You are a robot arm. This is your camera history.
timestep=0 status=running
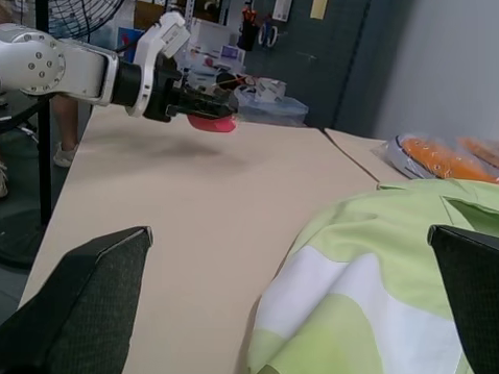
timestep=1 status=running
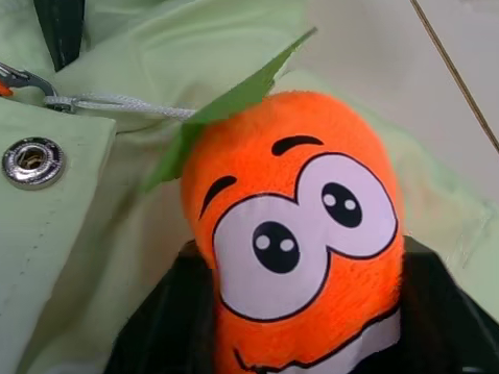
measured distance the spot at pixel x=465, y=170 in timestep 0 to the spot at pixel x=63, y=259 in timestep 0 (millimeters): 575
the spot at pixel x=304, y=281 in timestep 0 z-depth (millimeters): 267
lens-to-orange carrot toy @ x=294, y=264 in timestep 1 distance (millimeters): 67
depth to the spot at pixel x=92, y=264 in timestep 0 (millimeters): 74
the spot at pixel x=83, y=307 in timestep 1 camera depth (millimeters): 89
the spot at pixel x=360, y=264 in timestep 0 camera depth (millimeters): 275
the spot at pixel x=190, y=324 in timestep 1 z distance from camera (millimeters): 61
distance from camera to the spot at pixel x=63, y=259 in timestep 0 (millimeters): 76
